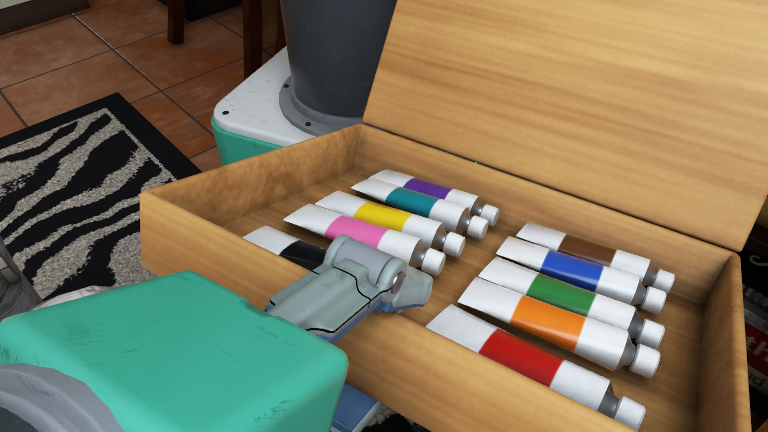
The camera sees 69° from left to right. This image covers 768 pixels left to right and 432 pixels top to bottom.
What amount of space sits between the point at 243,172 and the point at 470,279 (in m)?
0.130

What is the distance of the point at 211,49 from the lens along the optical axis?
1636 millimetres

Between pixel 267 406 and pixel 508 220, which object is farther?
pixel 508 220

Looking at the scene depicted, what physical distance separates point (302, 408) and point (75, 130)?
1.459 m

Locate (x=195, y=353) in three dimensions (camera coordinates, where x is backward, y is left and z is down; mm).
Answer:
(-106, 36, 26)

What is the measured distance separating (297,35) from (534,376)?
1.558 feet

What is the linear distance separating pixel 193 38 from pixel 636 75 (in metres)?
1.622

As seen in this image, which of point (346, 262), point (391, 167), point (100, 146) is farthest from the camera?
point (100, 146)

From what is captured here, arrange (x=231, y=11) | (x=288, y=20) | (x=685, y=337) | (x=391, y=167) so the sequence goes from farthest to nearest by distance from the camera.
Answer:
1. (x=231, y=11)
2. (x=288, y=20)
3. (x=391, y=167)
4. (x=685, y=337)

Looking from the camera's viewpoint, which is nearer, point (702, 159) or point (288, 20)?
point (702, 159)

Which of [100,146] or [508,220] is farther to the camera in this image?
[100,146]

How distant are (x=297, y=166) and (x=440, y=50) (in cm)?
12.0

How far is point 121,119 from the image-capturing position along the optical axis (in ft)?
4.516

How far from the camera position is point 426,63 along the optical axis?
1.189ft

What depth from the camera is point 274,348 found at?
11.6 cm

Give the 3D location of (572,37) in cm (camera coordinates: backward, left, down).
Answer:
(-32.2, -10.9, -10.3)

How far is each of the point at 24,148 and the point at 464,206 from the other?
4.352ft

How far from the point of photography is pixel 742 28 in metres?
0.286

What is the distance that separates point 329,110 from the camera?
62.6 cm

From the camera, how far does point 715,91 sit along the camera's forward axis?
293mm

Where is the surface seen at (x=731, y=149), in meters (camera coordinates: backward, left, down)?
(-0.292, -0.182, -0.035)

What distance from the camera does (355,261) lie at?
174mm

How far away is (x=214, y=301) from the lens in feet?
0.421
